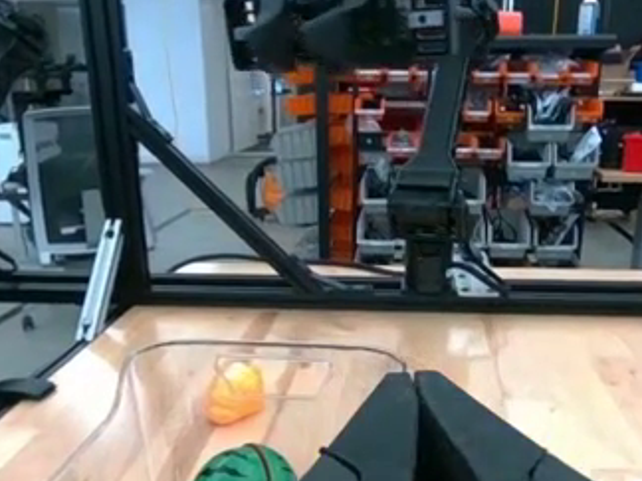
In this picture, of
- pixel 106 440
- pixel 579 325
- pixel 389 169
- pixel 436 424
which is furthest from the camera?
pixel 389 169

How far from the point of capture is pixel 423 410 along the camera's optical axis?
3.35 inches

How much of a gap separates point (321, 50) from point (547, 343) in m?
0.396

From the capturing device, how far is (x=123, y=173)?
760 millimetres

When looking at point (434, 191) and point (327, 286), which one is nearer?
point (434, 191)

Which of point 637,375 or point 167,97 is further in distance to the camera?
point 167,97

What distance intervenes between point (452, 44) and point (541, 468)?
16.82 inches

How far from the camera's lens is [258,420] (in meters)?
0.520

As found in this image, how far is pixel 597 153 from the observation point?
2300 millimetres

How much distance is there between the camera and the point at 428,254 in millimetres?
752

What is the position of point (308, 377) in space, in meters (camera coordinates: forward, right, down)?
(0.594, -0.011, 0.128)

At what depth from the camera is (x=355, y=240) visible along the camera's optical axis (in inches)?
106.27

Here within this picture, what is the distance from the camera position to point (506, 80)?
2295mm

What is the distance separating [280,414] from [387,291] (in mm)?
277

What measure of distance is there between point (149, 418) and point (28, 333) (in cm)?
272.4

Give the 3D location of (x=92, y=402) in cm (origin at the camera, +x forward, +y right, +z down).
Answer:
(55.6, -19.8, 14.2)

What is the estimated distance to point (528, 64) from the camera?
228.8 centimetres

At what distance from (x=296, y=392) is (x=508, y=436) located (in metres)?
0.503

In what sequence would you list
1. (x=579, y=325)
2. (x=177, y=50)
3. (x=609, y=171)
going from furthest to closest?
1. (x=177, y=50)
2. (x=609, y=171)
3. (x=579, y=325)

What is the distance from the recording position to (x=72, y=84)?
376.4 cm

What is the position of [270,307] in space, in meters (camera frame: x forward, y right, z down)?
(0.774, -0.060, 0.082)

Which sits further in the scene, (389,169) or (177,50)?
(177,50)

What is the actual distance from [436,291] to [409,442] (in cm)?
69.7
